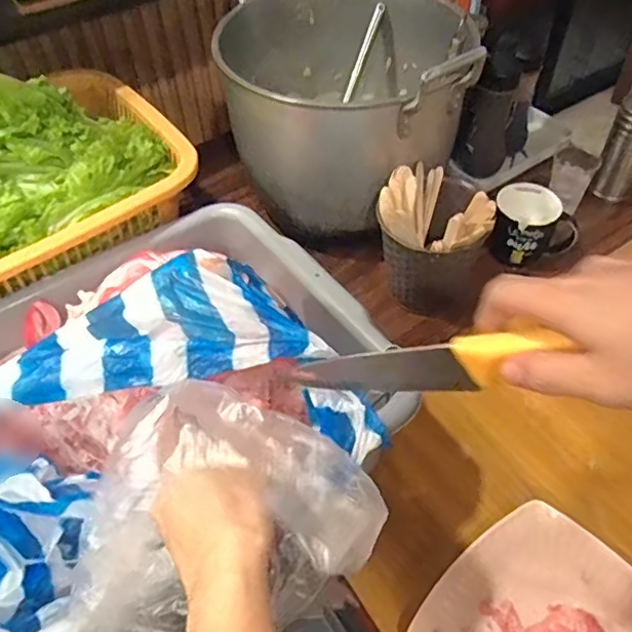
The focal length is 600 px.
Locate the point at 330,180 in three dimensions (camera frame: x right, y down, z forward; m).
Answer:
(0.019, -0.172, 0.757)

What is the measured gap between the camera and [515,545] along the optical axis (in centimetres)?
56.8

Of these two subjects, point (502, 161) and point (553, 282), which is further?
point (502, 161)

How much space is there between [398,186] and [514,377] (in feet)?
1.396

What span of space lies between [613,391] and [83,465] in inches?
17.09

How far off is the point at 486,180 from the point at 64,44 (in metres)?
0.799

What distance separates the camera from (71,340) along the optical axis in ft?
1.610

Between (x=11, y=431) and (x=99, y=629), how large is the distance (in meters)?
0.185

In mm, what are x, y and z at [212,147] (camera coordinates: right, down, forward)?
(-165, -270, 959)

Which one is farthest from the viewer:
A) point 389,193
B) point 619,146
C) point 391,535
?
point 619,146

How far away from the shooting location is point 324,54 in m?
0.934

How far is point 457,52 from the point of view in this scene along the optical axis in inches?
25.90

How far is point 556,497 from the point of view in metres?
0.616

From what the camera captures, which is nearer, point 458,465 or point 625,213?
point 458,465

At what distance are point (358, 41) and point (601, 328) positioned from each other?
0.761 metres

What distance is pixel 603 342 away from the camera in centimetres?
27.8

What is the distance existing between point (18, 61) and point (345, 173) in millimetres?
712

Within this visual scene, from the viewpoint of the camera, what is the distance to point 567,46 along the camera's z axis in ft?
7.901

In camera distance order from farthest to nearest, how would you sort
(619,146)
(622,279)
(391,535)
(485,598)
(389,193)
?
(619,146)
(389,193)
(391,535)
(485,598)
(622,279)

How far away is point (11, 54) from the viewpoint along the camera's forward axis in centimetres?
106.4

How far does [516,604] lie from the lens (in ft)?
1.786

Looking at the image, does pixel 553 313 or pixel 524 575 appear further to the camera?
pixel 524 575

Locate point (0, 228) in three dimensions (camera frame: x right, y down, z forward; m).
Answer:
(-0.329, -0.091, 0.626)
